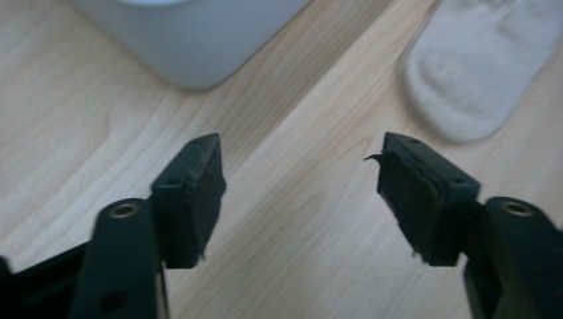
### Work out whether point [337, 31] or point [52, 245] is the more distant one.
Point [337, 31]

### Between point [150, 21] and point [259, 128], which is at greater depth?
Point [259, 128]

### Point [314, 141] and point [259, 128]: distance?
Approximately 35 mm

### Depth of point [314, 141] from the viewer?
Approximately 181 mm

### distance point [150, 21] and point [332, 95]
Approximately 115 mm

### So how far is point [337, 31] from point [381, 110]?
Approximately 67 mm

### Estimate the distance between the camera and point [332, 95].
Approximately 192 mm

### Where along the depth axis is point [381, 110], counting from the camera?
Approximately 191 mm

